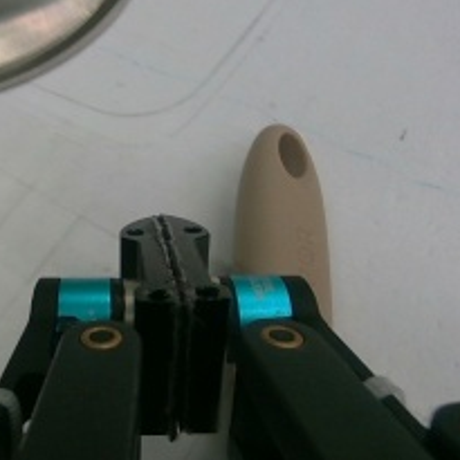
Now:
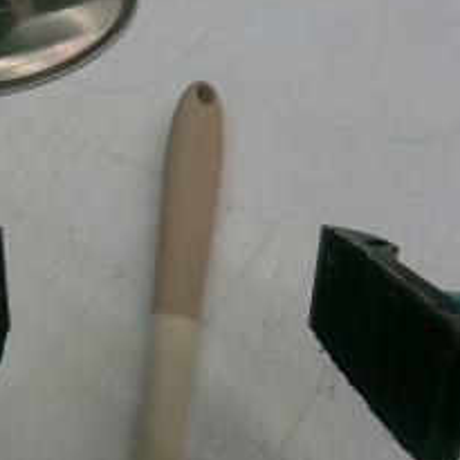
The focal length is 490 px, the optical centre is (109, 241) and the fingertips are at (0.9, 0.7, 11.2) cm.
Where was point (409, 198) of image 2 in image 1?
out of view
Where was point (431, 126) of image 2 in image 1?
out of view
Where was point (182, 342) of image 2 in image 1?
out of view
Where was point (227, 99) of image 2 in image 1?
[309, 145]
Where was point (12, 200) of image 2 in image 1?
out of view
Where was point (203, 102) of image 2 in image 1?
[291, 172]
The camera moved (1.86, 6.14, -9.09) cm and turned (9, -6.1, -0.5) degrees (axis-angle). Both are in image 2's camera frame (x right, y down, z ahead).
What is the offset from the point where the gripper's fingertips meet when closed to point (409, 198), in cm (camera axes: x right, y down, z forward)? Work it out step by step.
In image 1: out of view, so can't triangulate
Depth ≈ 17.8 cm
Right of the camera = (x − centre x) × depth ÷ focal length = (409 − 109) × 17.8 ÷ 490 = 10.9 cm
Down from the camera = (y − centre y) × depth ÷ focal length = (198 − 241) × 17.8 ÷ 490 = -1.6 cm
From the fingertips = (right, down, depth) − fingertips = (10.9, -1.6, 17.8) − (0.9, 0.7, 11.2) = (10.0, -2.3, 6.6) cm
Between the fingers? no
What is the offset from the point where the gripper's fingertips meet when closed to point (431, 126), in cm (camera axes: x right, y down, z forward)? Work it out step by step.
In image 1: out of view, so can't triangulate
Depth ≈ 19.5 cm
Right of the camera ≈ 13.0 cm
Down from the camera ≈ -4.6 cm
From the fingertips = (right, down, depth) − fingertips = (13.0, -4.6, 19.5) − (0.9, 0.7, 11.2) = (12.1, -5.3, 8.3) cm
Between the fingers? no
